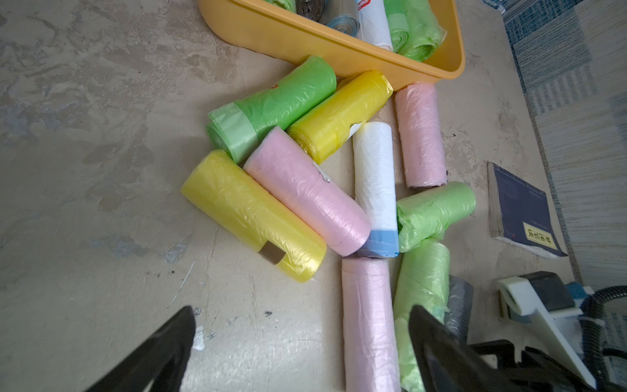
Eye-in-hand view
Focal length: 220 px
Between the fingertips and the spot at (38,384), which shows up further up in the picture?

the fingertips

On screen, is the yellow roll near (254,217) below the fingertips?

no

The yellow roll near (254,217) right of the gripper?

no

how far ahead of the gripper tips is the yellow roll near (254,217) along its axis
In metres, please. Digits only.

0.084

